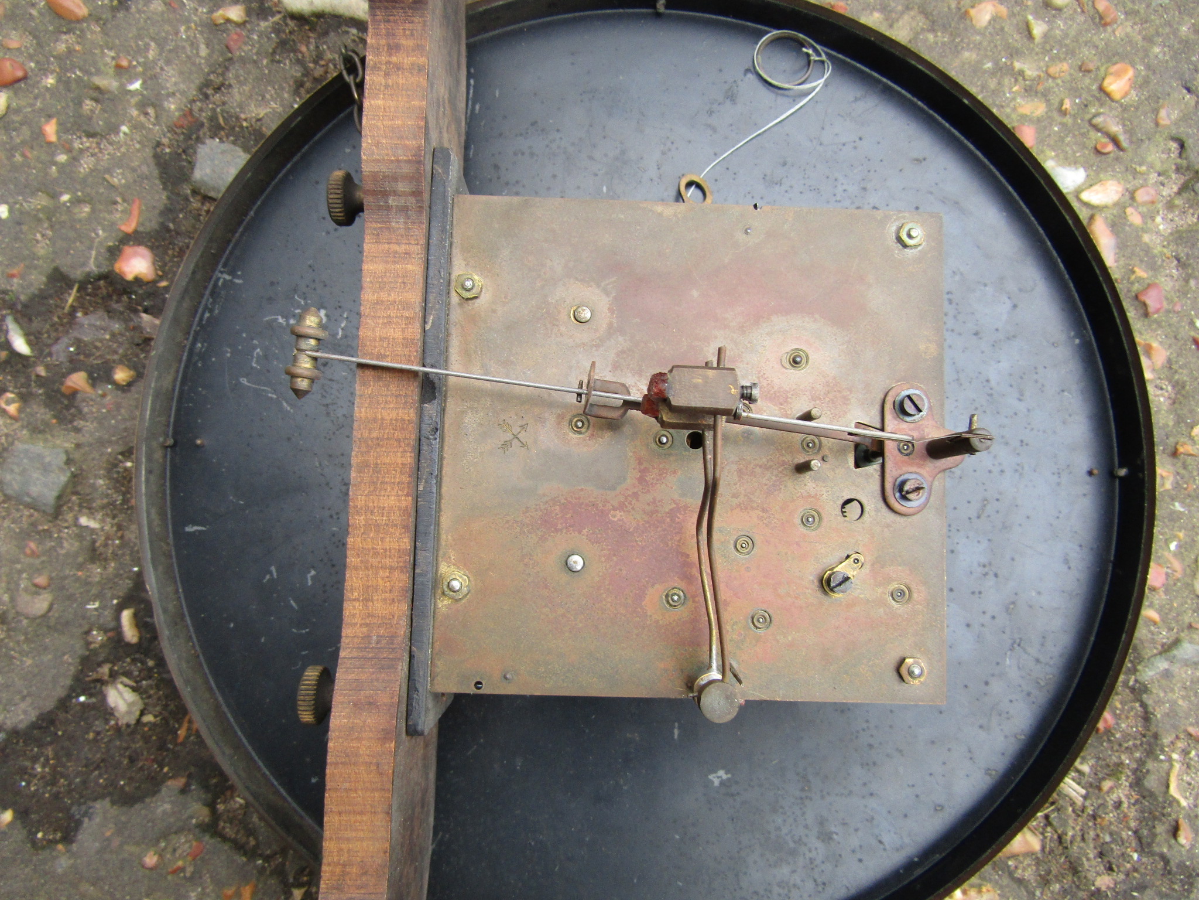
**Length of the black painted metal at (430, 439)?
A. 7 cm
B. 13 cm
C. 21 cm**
B

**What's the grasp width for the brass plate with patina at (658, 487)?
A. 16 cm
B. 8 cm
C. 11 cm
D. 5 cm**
C

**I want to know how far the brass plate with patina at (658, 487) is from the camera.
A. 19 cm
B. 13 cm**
A

